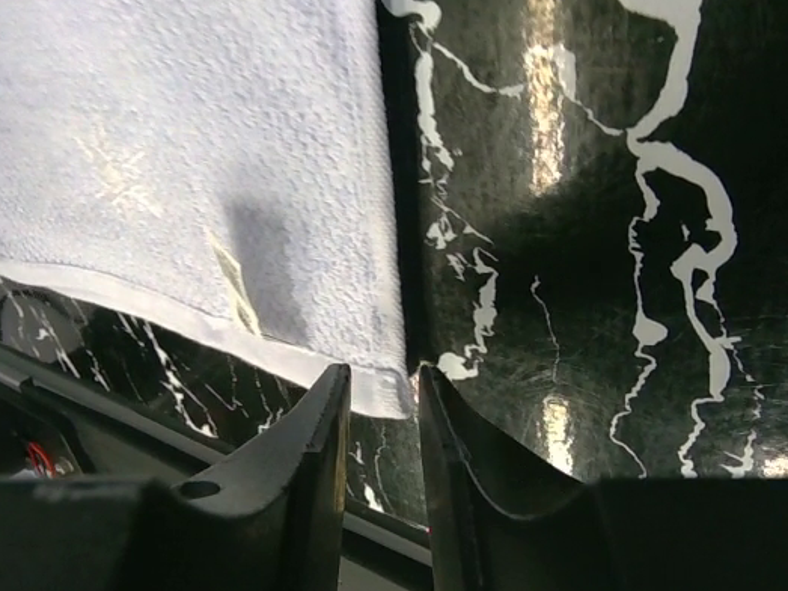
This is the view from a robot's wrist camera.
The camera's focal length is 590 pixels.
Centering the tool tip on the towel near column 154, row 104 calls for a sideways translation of 65 mm left.
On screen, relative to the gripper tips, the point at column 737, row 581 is lower.
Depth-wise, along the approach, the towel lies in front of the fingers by 71 mm.
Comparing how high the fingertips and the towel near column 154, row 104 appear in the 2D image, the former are lower.
